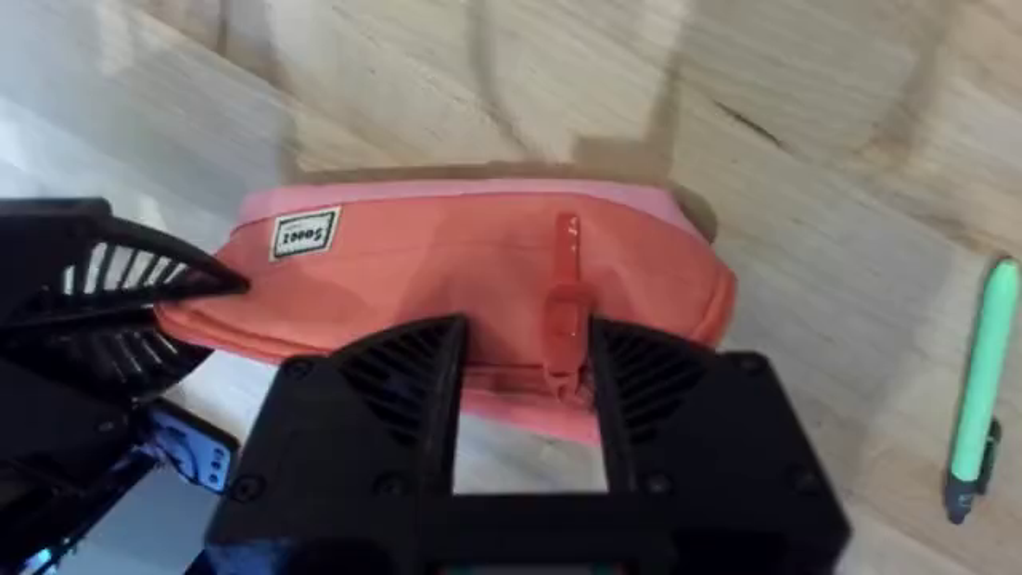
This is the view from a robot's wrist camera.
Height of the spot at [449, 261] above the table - 5.8 cm.
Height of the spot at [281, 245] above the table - 4.7 cm.
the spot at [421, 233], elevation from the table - 4.7 cm.
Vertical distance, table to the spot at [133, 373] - 10.3 cm.
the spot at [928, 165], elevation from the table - 0.0 cm.
